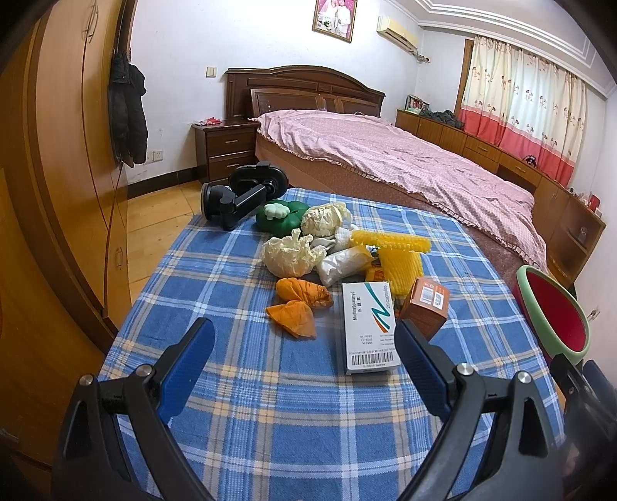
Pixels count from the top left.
please estimate depth for the blue plaid cloth at (239, 404)
Reply in plain English.
=> The distance between the lens and the blue plaid cloth at (239, 404) is 163 mm.
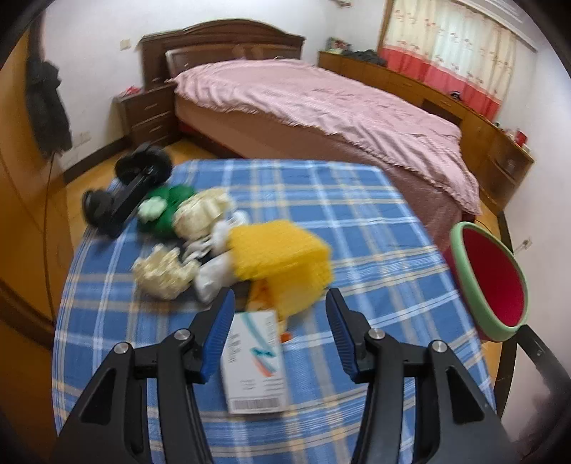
please estimate depth for the black gadget at (132, 189)
Reply in plain English.
=> The distance between the lens and the black gadget at (132, 189) is 251 mm.
